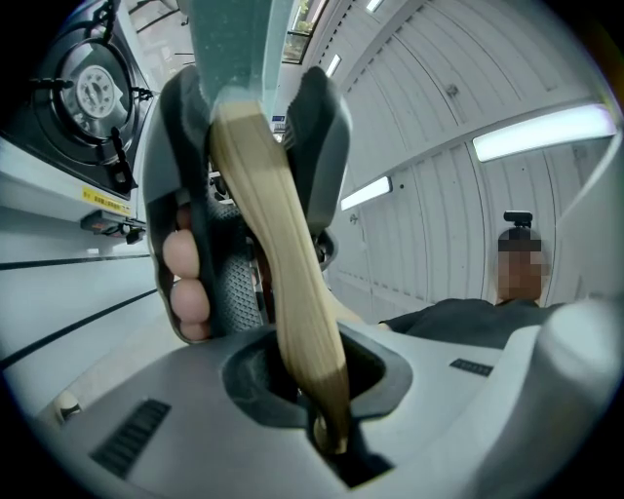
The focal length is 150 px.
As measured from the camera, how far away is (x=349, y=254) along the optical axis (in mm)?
3190

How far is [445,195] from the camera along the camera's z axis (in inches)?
49.52

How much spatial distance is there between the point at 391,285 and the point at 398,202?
1.35 m

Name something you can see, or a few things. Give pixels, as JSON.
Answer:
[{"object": "burner", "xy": [93, 87]}]

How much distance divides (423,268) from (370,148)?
197.4 cm

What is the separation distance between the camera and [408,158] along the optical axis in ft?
4.53

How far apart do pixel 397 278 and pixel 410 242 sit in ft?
2.15

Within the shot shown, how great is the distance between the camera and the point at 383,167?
74.20 inches

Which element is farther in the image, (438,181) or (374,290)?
(374,290)

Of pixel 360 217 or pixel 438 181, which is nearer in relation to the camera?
pixel 438 181

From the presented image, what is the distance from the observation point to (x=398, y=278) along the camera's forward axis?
2.13 metres

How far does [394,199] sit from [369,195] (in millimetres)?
384

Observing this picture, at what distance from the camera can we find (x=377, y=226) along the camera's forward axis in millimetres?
2301

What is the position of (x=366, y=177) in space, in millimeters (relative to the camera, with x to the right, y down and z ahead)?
(900, -1181, 2255)

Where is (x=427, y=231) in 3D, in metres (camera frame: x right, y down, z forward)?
(1.435, -0.208, 1.560)

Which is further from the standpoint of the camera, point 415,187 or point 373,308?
point 373,308

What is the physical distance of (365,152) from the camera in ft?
6.92

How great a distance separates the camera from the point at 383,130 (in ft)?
5.46
